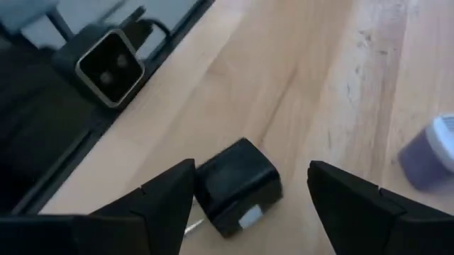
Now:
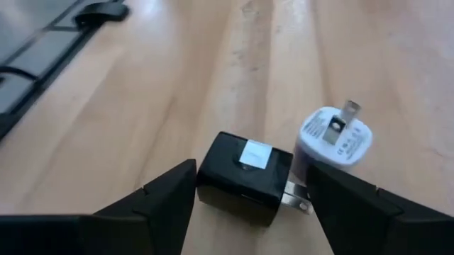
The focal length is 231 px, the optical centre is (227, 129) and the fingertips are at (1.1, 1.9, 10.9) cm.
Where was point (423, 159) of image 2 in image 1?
out of view
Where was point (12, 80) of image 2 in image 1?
[154, 32]
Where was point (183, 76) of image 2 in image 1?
[305, 49]
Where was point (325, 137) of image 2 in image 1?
out of view
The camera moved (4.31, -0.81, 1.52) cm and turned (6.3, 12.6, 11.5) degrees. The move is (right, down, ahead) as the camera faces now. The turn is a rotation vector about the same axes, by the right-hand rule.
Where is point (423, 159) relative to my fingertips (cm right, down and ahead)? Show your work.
Same point in image 1: out of view, so can't triangulate
Depth ≈ 12.8 cm
Right of the camera ≈ 11.0 cm
Down from the camera ≈ 1.6 cm
From the fingertips = (right, down, depth) - fingertips = (11.0, 1.6, 12.8) - (1.1, 1.9, 10.9) = (9.9, -0.3, 1.9) cm
Between the fingers? no
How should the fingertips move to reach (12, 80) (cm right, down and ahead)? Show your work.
Same point in image 1: (154, 32)
Lens distortion: small
Without the rotation = (154, 32) rotated by (-6.3, -12.6, -11.5) degrees = (80, 75)
Parallax in x = 80 - 12 = 68 px
Pixels from centre = 80 - 227 = -147 px
Depth = (focal length * move right - pixels from centre * move ahead) / parallax = (231 * 4.31 - (-147) * 1.52) / 68 = (995.61 - (-223.44)) / 68 = 1219.05 / 68 = 17.9 cm
Right of the camera ≈ -16.9 cm
Down from the camera ≈ -3.9 cm
From the fingertips = (right, down, depth) - fingertips = (-16.9, -3.9, 17.9) - (1.1, 1.9, 10.9) = (-18.0, -5.8, 7.0) cm
Between the fingers? no
